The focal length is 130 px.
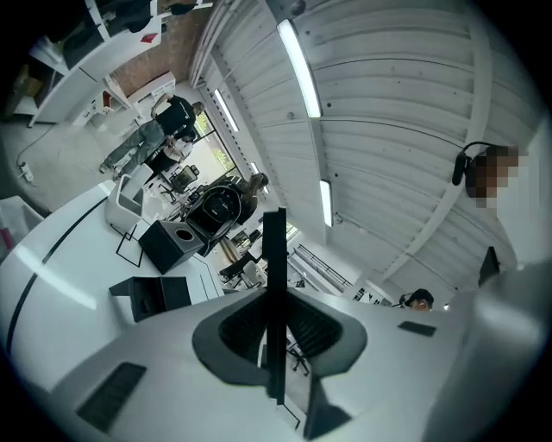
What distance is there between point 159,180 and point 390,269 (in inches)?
250.32

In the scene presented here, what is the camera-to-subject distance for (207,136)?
3.583m

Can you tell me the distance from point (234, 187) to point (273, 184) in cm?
336.8

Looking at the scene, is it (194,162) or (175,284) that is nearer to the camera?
(175,284)

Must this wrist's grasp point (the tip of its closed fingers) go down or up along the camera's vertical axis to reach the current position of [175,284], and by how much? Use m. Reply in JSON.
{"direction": "down", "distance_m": 0.064}

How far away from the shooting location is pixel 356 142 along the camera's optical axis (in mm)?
1473

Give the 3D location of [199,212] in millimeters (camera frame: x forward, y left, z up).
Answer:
(952, 602, 81)

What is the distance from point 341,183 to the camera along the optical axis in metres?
2.240

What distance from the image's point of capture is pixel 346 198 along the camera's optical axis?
2.391 m

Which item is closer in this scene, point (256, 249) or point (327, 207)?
point (327, 207)

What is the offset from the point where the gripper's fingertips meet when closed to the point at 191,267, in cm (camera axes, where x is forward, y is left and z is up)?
(36.1, 35.7, -13.0)

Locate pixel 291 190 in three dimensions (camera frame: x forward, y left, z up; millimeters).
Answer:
(3981, -496, 1022)

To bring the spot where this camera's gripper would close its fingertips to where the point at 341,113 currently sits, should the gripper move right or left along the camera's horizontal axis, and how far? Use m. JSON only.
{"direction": "right", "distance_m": 0.877}

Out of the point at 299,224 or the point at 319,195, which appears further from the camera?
the point at 299,224

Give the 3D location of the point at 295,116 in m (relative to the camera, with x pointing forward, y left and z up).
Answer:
(1.913, -0.357, 1.895)

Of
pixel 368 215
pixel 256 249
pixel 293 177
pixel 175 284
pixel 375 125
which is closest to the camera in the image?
pixel 175 284

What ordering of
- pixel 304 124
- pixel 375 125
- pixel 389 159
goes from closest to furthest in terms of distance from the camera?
pixel 375 125 < pixel 389 159 < pixel 304 124

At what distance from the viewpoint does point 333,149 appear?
1869mm

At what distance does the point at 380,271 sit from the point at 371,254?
669 millimetres

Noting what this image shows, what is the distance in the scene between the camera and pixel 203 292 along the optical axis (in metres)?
0.416

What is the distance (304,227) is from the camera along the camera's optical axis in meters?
4.716

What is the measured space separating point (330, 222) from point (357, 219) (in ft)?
1.897

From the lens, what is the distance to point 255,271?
2397mm

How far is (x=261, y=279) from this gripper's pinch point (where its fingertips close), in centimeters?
276.8

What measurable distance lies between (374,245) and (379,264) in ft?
2.329

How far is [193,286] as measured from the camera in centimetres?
39.1

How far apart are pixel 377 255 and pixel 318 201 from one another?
1.989 metres
